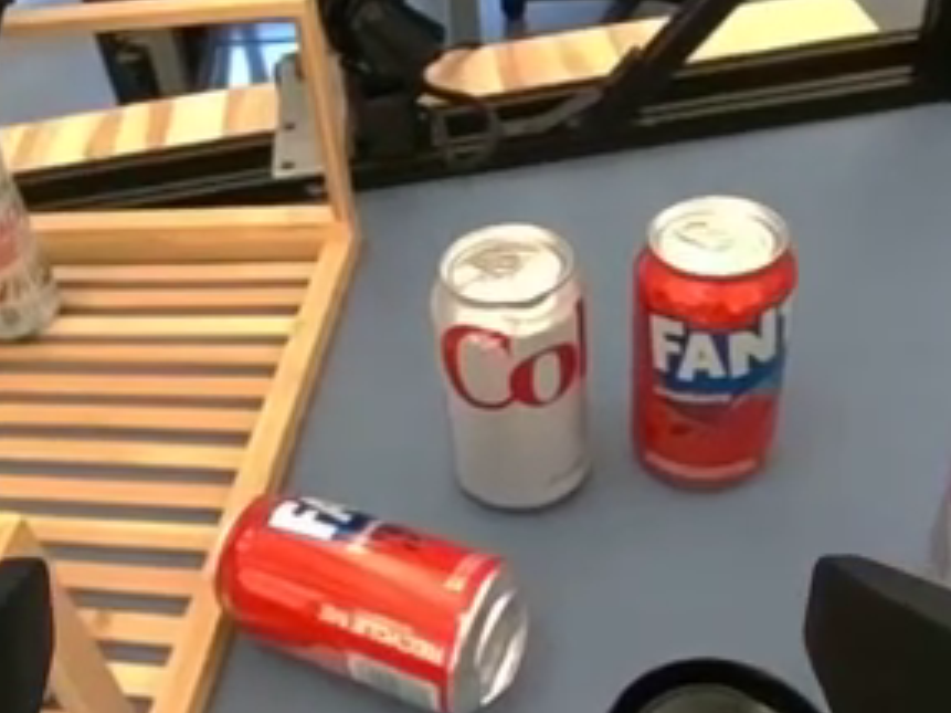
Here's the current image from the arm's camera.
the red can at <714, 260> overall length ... 128 millimeters
